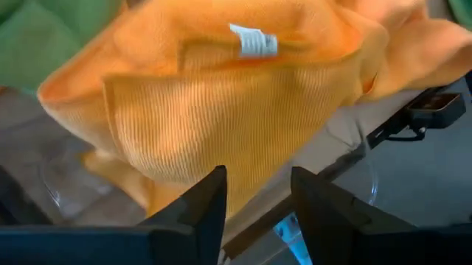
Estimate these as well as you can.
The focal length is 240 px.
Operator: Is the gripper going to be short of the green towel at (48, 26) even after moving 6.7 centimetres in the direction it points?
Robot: Yes.
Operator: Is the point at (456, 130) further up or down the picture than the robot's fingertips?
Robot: The point at (456, 130) is further up in the picture.
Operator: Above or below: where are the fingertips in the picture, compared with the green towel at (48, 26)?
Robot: In the picture, the fingertips are below the green towel at (48, 26).
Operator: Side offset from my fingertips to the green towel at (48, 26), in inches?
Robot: It's 5.9 inches to the left.
